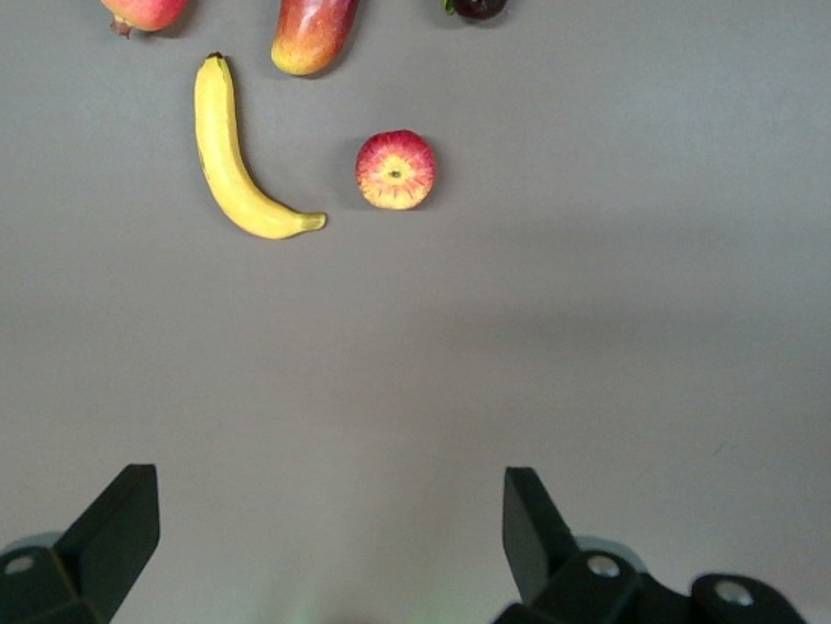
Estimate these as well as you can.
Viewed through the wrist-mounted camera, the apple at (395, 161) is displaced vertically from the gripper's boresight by 5 in up.
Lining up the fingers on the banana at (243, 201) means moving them 4 in left and 4 in up.
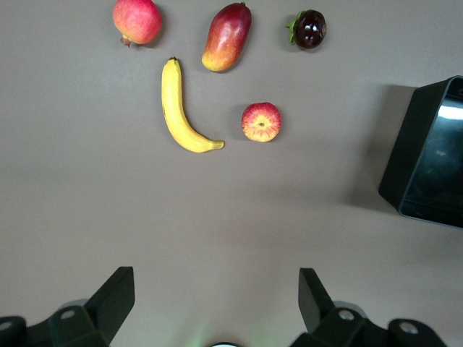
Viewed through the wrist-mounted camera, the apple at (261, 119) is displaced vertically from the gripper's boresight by 5 in up.
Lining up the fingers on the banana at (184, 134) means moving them 3 in left and 4 in up.
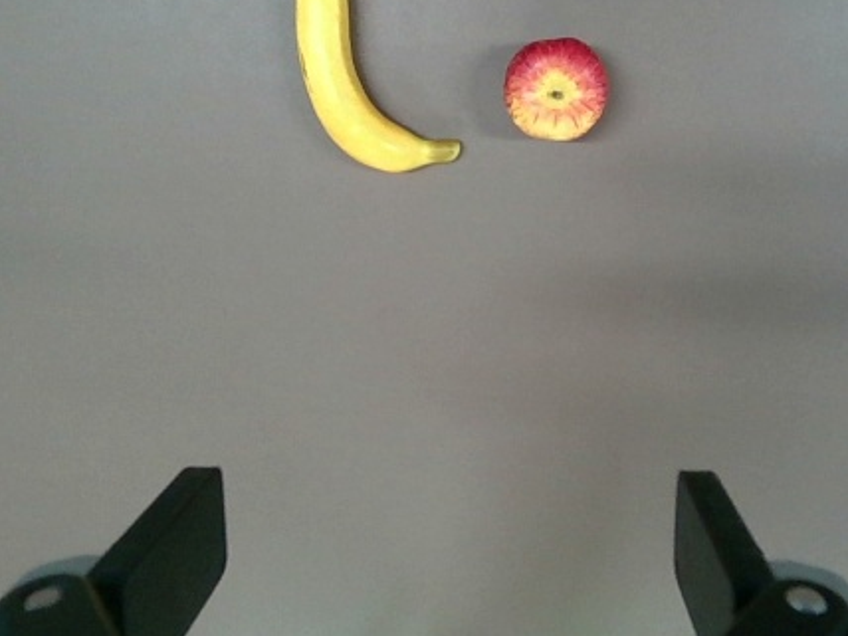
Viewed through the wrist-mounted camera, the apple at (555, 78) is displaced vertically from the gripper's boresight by 5 in up.
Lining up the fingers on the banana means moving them 3 in left and 3 in up.
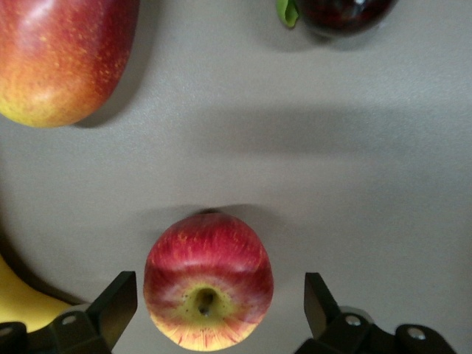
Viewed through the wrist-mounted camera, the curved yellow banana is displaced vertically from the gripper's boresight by 1 in down.
